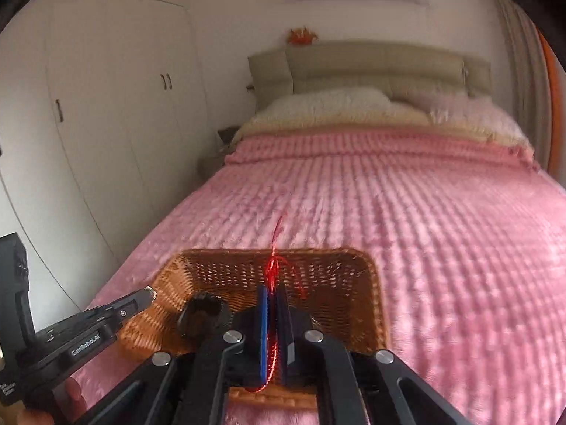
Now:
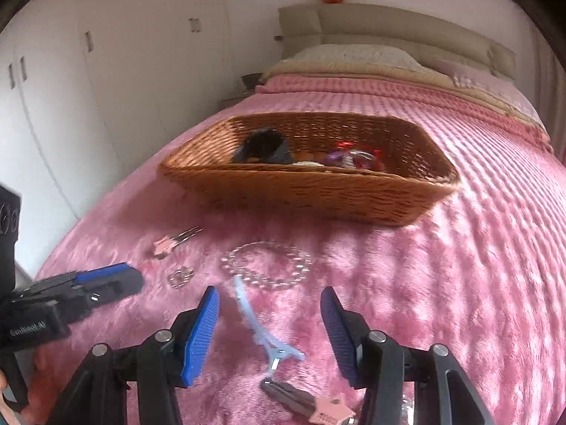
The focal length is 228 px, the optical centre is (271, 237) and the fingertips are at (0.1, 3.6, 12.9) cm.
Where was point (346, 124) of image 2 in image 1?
[294, 265]
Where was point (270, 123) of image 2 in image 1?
[217, 262]
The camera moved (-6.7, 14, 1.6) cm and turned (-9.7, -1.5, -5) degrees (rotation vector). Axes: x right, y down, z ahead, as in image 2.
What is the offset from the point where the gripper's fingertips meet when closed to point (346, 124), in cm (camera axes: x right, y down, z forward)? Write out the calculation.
Same point in image 1: (294, 265)
Lens distortion: too large to triangulate
Depth by eye: about 26.8 cm
Right of the camera: about 10.0 cm
Down from the camera: about -15.2 cm
From the fingertips = (right, down, depth) - fingertips = (10.0, -15.2, 26.8) - (0.1, 3.6, 12.9) = (9.9, -18.8, 13.9) cm
Between the fingers? no
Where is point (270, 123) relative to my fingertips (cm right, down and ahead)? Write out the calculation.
Same point in image 1: (217, 262)
Lens distortion: too large to triangulate
Depth by eye: about 30.1 cm
Right of the camera: about -0.2 cm
Down from the camera: about -16.4 cm
From the fingertips = (right, down, depth) - fingertips = (-0.2, -16.4, 30.1) - (0.1, 3.6, 12.9) = (-0.3, -20.0, 17.2) cm
Between the fingers? no
